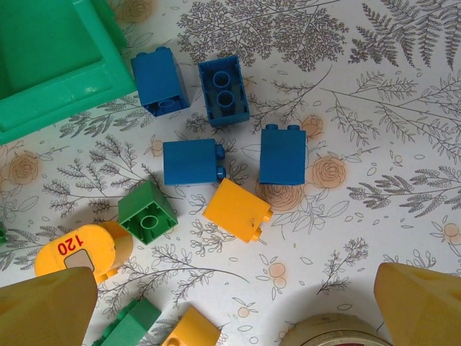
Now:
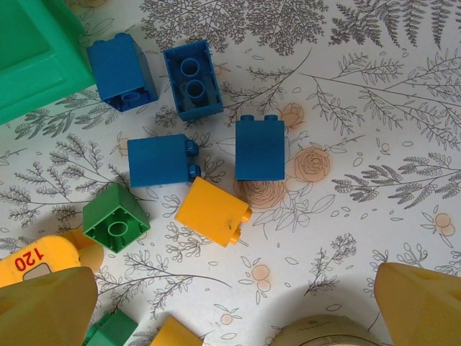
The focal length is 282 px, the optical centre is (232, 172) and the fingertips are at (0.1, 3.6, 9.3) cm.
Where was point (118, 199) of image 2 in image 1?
[152, 195]
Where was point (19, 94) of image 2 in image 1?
[71, 98]
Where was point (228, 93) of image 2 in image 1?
[254, 103]
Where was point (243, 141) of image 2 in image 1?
[267, 148]
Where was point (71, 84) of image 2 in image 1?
[115, 91]
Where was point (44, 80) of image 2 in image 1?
[93, 86]
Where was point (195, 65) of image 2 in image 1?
[226, 77]
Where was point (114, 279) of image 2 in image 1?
[141, 269]
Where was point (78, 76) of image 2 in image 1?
[123, 83]
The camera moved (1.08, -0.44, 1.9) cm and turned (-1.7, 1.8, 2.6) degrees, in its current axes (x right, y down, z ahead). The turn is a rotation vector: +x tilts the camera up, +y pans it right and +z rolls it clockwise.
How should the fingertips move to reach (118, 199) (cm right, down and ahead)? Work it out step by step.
Match in image 1: (152, 195)
Lens distortion: small
Corrected for the turn = (152, 195) rotated by (1.7, -1.8, -2.6) degrees = (143, 191)
Parallax in x = 143 - 118 = 25 px
Pixels from centre = 143 - 232 = -89 px
Depth = (focal length * move right - pixels from centre * move ahead) / parallax = (282 * 1.08 - (-89) * 1.9) / 25 = (304.56 - (-169.1)) / 25 = 473.66 / 25 = 18.9 cm
Right of the camera = (x - centre x) * depth / focal length = (118 - 232) * 18.9 / 282 = -7.6 cm
Down from the camera = (y - centre y) * depth / focal length = (199 - 172) * 18.9 / 282 = 1.8 cm
Offset = (right, down, depth) - fingertips = (-7.6, 1.8, 18.9) - (0.1, 3.6, 9.3) = (-7.7, -1.8, 9.6) cm
If I closed now, would that point be between the fingertips? no
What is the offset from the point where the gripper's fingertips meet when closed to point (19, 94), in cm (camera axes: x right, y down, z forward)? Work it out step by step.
Match in image 1: (71, 98)
Lens distortion: small
Corrected for the turn = (71, 98) rotated by (1.7, -1.8, -2.6) degrees = (54, 95)
Parallax in x = 54 - 19 = 35 px
Pixels from centre = 54 - 232 = -178 px
Depth = (focal length * move right - pixels from centre * move ahead) / parallax = (282 * 1.08 - (-178) * 1.9) / 35 = (304.56 - (-338.2)) / 35 = 642.76 / 35 = 18.4 cm
Right of the camera ≈ -14.1 cm
Down from the camera ≈ -5.2 cm
Offset = (right, down, depth) - fingertips = (-14.1, -5.2, 18.4) - (0.1, 3.6, 9.3) = (-14.2, -8.8, 9.1) cm
If I closed now, would that point be between the fingertips? no
